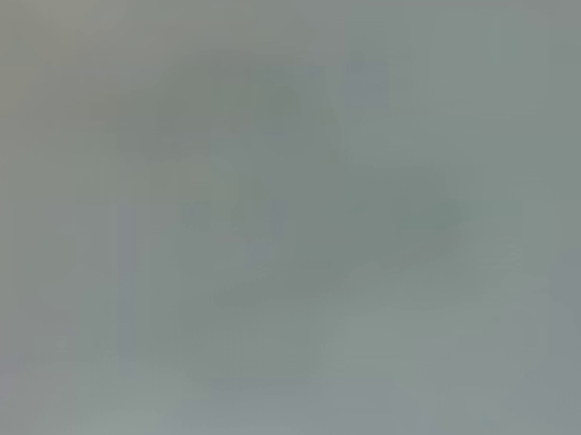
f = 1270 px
How far back from the lens is the spot at pixel [248, 32]? 10 inches.
How far back from the lens is the spot at pixel [68, 338]? 10 inches.
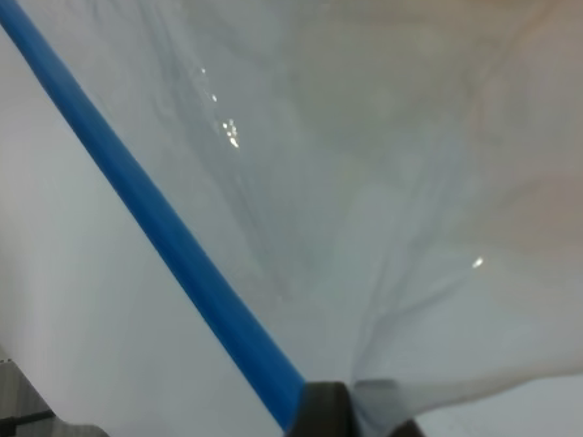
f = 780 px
How far back from the lens is the spot at pixel [397, 39]? 11 inches.
How far back from the lens is the spot at pixel [236, 322]? 13 inches.
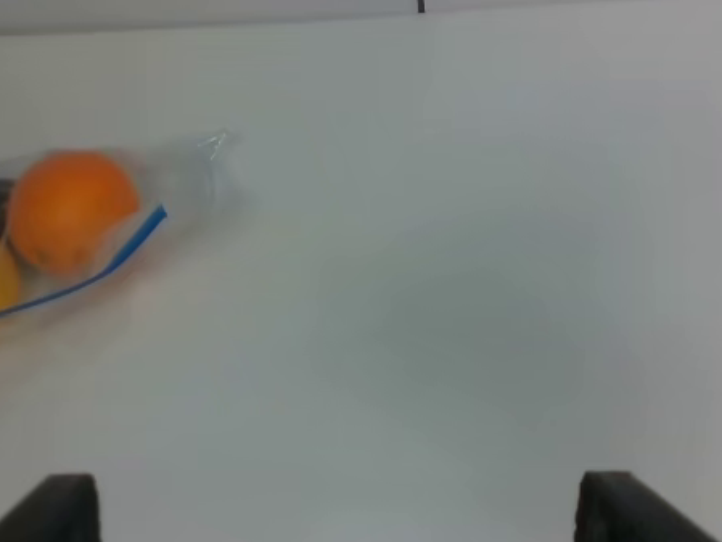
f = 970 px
How far back from the lens is the spot at pixel [555, 103]? 25 inches.
How far back from the lens is the spot at pixel [153, 65]? 29 inches.
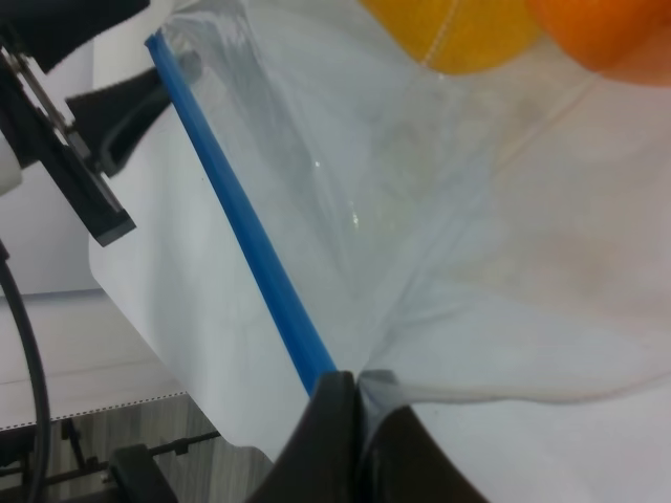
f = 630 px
How far back from the lens is the spot at pixel [299, 88]? 15 inches.
How far back from the lens is the spot at pixel [560, 99]? 10 inches.
